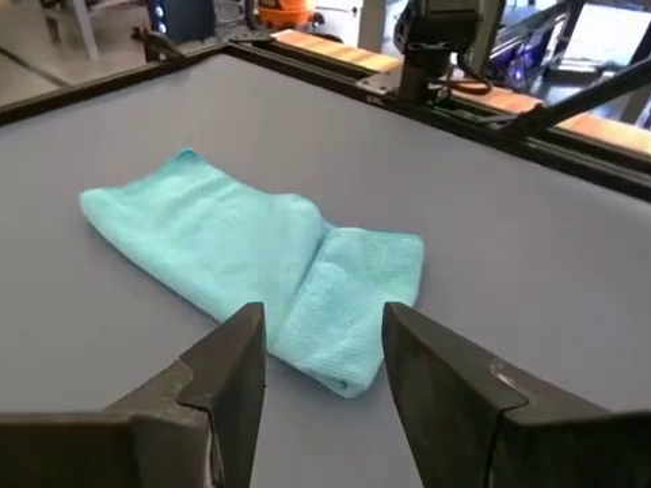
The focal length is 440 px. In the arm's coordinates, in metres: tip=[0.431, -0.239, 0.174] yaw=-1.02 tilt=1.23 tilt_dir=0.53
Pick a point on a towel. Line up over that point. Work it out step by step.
Towel: at (239, 244)
Spot straight below the gripper: below the picture
Offset right in the picture ≈ -0.040 m
Offset up in the picture ≈ 0.227 m
Picture right, in the arm's axes = (cos(yaw), sin(yaw)) = (cos(-1.02), sin(-1.02)) = (0.523, -0.852)
Picture up, in the arm's axes = (-sin(yaw), cos(yaw)) = (0.852, 0.523)
Move = offset right × picture right + offset up × picture up = -0.040 × (0.523, -0.852) + 0.227 × (0.852, 0.523) = (0.172, 0.153) m
New position = tip + move = (0.431, -0.239) + (0.172, 0.153) = (0.603, -0.086) m
Distance to move = √(0.172² + 0.153²) = 0.230 m
Lined up before moving (within 0.02 m)? 0.230 ≥ 0.02, so no
